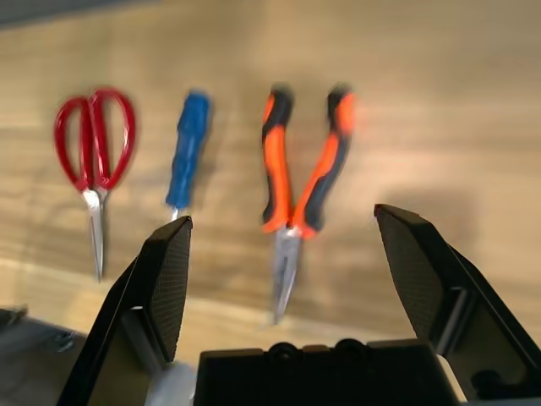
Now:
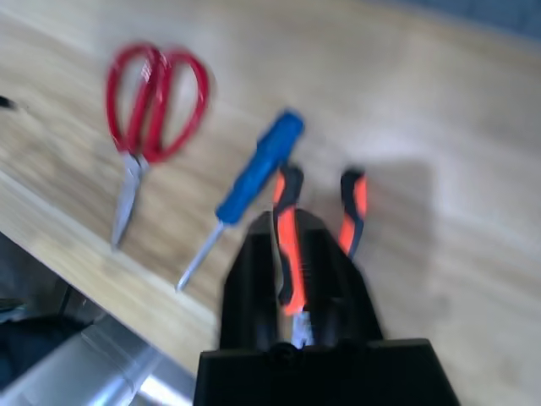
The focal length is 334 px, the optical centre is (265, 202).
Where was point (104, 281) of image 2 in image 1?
hidden
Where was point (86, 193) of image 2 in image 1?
[65, 240]
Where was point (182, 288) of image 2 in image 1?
hidden
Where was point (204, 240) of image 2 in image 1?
hidden
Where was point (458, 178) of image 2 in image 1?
hidden
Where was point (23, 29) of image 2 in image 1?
out of view
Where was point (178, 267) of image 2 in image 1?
hidden
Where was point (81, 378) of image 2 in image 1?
out of view
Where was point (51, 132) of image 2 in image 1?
[25, 203]
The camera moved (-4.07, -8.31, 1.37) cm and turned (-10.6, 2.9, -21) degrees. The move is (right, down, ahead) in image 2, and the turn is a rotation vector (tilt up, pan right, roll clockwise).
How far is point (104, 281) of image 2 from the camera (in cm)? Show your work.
Same point in image 1: hidden, so can't triangulate
Depth ≈ 27.5 cm
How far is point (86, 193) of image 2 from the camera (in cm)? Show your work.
Same point in image 1: (65, 240)
Lens distortion: small
Corrected for the turn = (65, 240) rotated by (10.6, -2.9, 21) degrees = (49, 98)
Disparity in y = 98 − 193 = -95 px
Pixels from centre = 98 − 202 = -104 px
Depth = (focal length × move down − pixels from centre × move ahead) / disparity = (334 × (-8.31) − (-104) × 1.37) / (-95) = (-2775.54 − (-142.48)) / (-95) = -2633.06 / (-95) = 27.7 cm
